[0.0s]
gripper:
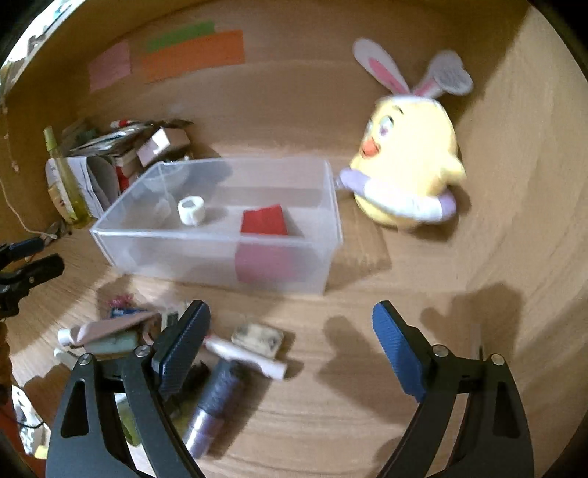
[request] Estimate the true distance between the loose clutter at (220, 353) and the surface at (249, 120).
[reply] 34.5 cm
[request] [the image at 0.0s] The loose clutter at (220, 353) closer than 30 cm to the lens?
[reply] yes
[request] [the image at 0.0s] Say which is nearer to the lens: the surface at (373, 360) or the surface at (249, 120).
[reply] the surface at (373, 360)
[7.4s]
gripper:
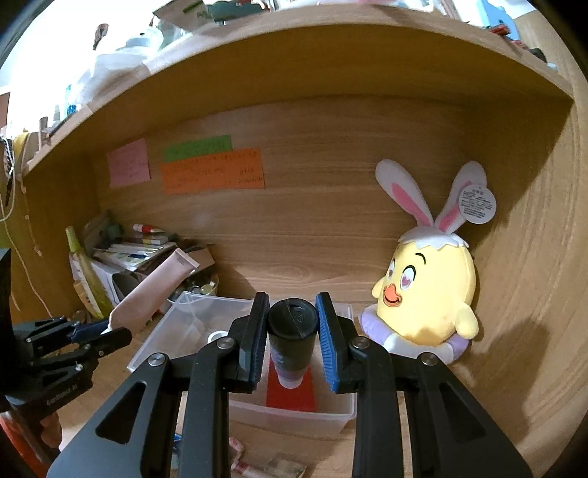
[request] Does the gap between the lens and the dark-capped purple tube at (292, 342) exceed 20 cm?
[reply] no
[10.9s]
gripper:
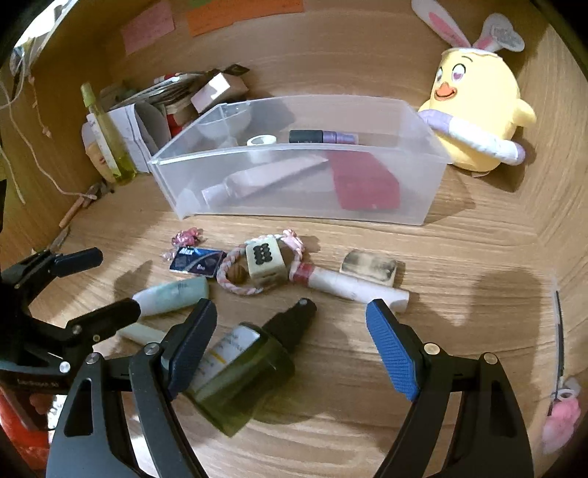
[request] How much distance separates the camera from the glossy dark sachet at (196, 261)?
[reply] 18.1 cm
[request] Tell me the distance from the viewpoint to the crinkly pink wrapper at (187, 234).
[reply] 20.5 cm
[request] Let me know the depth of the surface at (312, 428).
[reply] 9.8 cm
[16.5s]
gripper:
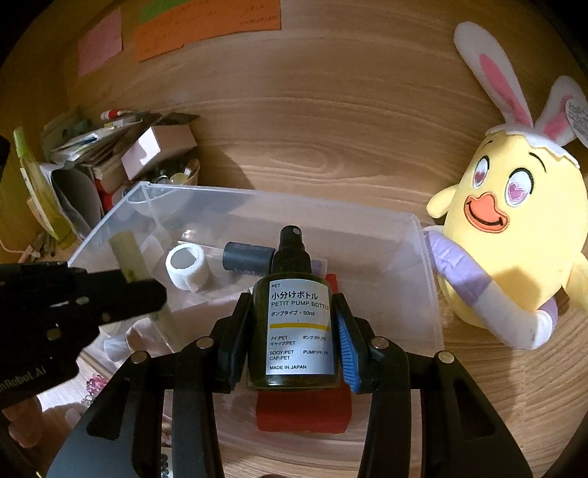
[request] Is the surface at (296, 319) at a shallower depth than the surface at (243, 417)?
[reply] yes
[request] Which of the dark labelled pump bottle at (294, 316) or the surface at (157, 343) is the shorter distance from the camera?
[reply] the dark labelled pump bottle at (294, 316)
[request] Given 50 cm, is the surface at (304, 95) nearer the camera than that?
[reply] yes
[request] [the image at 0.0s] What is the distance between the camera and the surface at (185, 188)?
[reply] 31.7 cm
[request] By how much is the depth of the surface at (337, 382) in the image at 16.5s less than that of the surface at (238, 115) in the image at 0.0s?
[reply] 25.5 cm
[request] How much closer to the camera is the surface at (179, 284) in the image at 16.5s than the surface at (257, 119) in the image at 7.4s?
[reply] 11.4 cm
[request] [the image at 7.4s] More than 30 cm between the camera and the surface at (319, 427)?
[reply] no
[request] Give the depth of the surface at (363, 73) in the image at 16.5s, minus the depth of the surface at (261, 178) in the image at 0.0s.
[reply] -13.9 cm
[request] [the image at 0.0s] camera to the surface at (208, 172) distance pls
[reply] 29.8 cm
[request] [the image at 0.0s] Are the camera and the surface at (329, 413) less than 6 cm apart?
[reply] no
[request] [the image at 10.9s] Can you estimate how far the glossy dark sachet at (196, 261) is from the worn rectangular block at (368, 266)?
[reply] 13.7 cm
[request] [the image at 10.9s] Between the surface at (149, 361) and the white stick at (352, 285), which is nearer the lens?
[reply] the surface at (149, 361)
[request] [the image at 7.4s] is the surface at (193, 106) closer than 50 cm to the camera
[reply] yes
